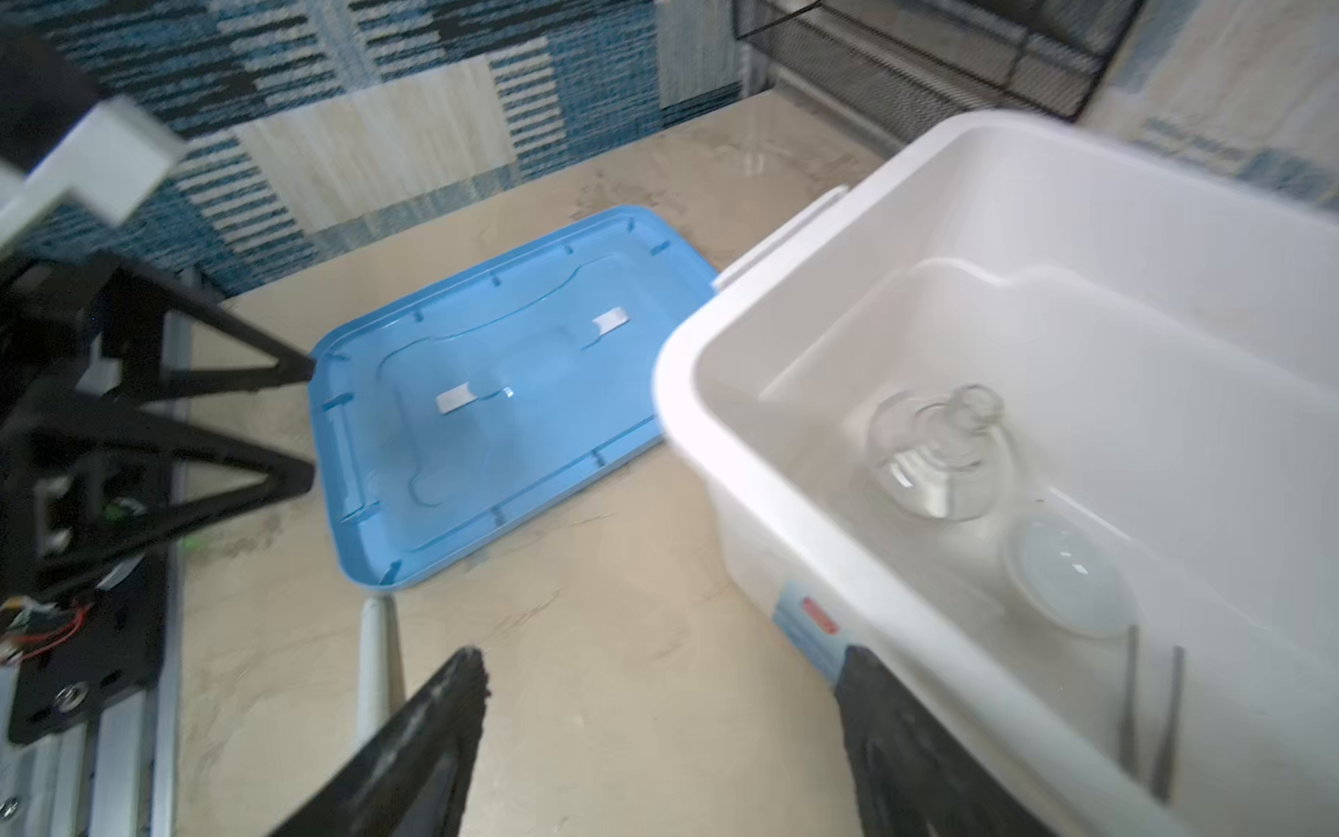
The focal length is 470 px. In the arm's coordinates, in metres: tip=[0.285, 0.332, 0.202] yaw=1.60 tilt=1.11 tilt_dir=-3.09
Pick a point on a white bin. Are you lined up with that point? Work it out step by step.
White bin: at (1043, 266)
Spot straight below the gripper: (678, 749)
Error right in the image ≈ 0.204 m
Error up in the image ≈ 0.190 m
Image right, in the arm's axes = (cos(yaw), sin(yaw)) = (cos(1.60), sin(1.60)) = (-0.029, 1.000)
Image up, in the arm's axes = (-sin(yaw), cos(yaw)) = (-1.000, -0.029)
Move = error right × image right + error up × image up = 0.204 × (-0.029, 1.000) + 0.190 × (-1.000, -0.029) = (-0.196, 0.198) m
Goal = tip + move = (0.285, 0.332) + (-0.196, 0.198) = (0.089, 0.530) m
Distance to move = √((-0.196)² + 0.198²) = 0.279 m
Lined up (within 0.02 m)? 0.279 ≥ 0.02, so no
